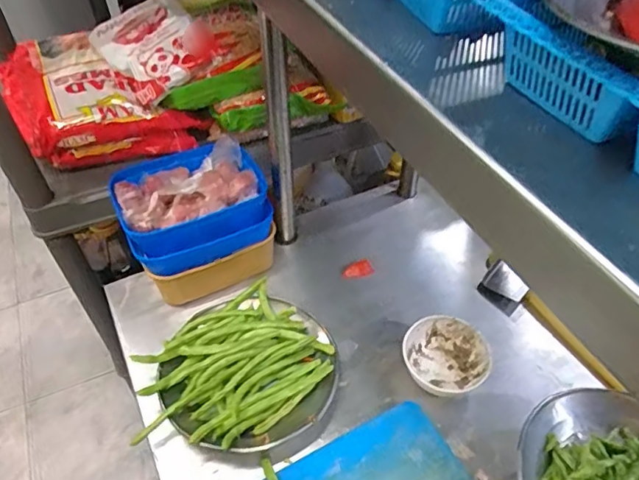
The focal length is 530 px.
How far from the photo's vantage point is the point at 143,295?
0.800 meters

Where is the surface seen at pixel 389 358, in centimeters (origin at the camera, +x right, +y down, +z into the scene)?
(9.2, 15.7, 70.4)

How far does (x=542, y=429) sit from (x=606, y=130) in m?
0.402

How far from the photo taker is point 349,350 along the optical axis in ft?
2.358

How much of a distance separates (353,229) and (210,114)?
0.949ft

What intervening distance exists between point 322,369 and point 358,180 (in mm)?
525

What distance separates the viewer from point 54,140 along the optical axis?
0.745 meters

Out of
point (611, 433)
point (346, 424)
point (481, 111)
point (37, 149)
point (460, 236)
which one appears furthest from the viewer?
point (460, 236)

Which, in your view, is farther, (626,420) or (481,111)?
(626,420)

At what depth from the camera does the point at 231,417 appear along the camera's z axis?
2.070 feet

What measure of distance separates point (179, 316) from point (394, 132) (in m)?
0.484

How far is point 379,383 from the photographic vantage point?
687 millimetres

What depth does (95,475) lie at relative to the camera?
1462mm

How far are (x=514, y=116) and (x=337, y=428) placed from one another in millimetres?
476

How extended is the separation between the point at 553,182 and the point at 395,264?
1.855ft

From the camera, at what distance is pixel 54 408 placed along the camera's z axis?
1585 millimetres

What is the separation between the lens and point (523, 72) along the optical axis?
321 mm

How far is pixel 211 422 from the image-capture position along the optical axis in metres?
0.620

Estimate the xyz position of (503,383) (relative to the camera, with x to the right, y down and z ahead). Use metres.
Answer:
(0.241, 0.188, 0.696)

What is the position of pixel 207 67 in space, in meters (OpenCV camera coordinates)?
(-0.157, -0.242, 0.746)

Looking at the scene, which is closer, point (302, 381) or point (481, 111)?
point (481, 111)

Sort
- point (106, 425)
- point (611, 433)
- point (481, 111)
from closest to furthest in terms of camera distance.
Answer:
point (481, 111) < point (611, 433) < point (106, 425)

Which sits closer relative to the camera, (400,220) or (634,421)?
(634,421)
